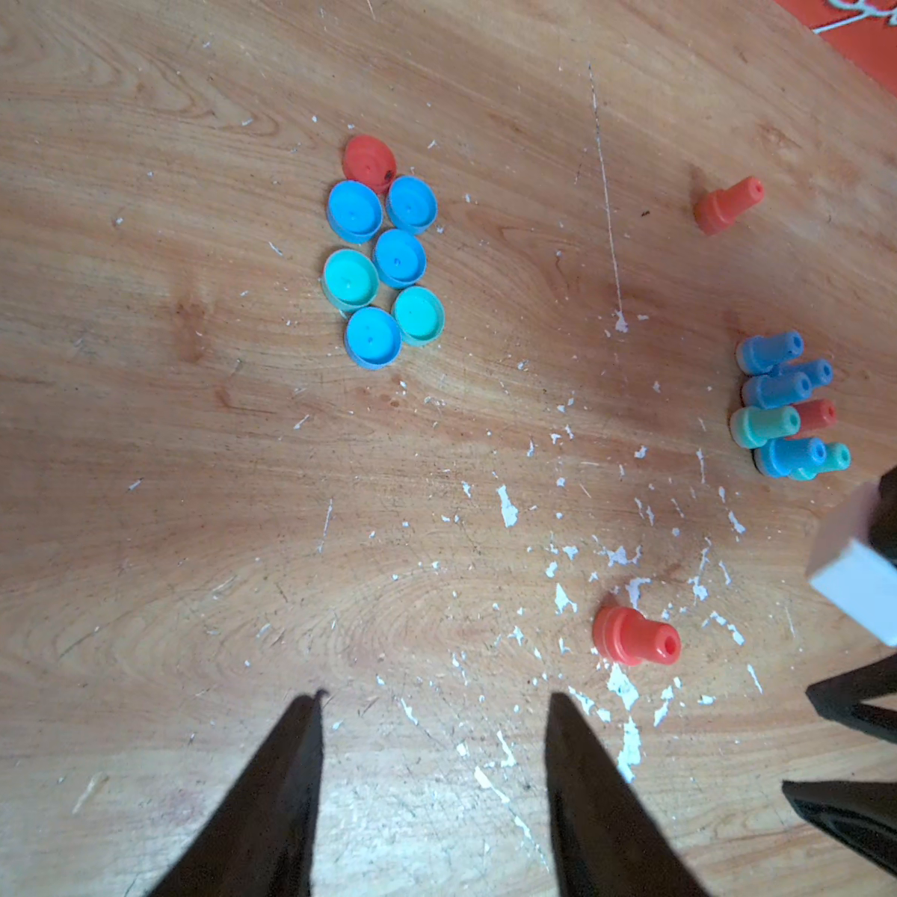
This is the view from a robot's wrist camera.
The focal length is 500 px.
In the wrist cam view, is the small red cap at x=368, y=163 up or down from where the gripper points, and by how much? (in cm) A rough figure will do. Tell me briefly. Roughly 9 cm up.
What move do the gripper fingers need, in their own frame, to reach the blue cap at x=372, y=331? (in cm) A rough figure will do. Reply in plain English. 3 cm left, 2 cm up and 17 cm forward from the fingertips.
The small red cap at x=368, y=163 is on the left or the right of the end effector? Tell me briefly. Left!
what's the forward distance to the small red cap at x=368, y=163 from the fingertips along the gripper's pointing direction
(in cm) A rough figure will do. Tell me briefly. 22 cm in the pointing direction.
